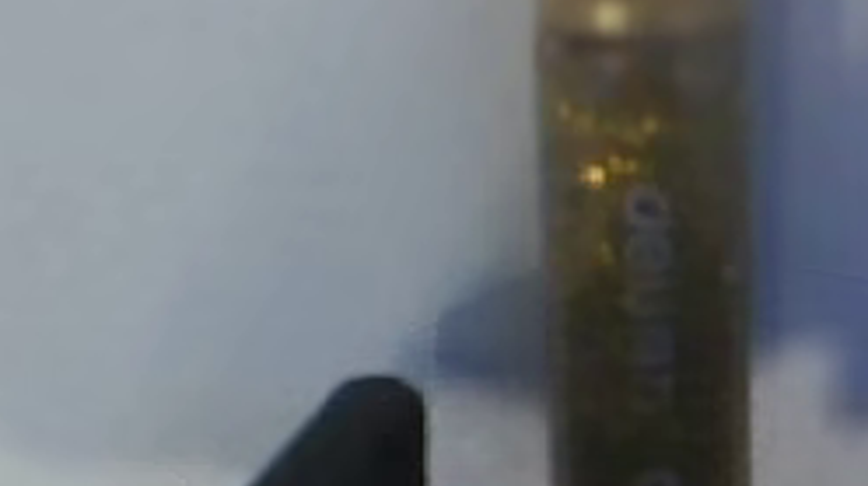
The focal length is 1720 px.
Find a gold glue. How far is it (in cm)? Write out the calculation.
Pixel: (638, 309)
Opposite edges: (541, 217), (751, 216)
Span in the image = sqrt((751 - 541)^2 + (217 - 216)^2) = 210 px
Real span ≈ 1.5 cm
Distance = focal length * real span / span in the image = 1720 * 1.5 / 210 = 12.3 cm
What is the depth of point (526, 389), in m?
0.13
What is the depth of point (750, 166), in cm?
12.3
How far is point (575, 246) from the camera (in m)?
0.12
